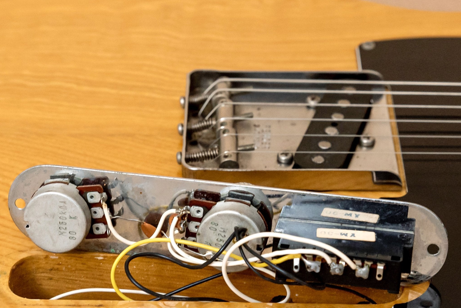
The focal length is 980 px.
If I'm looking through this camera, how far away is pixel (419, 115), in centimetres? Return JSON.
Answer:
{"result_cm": 40.0}
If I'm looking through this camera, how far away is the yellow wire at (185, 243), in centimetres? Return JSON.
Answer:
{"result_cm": 33.1}
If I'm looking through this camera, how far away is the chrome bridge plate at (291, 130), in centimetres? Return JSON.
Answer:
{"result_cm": 39.7}
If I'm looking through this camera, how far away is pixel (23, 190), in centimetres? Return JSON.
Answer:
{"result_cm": 34.0}
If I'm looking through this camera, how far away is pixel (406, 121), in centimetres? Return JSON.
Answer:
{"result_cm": 39.7}
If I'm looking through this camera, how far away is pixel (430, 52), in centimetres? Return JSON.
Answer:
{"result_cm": 43.5}
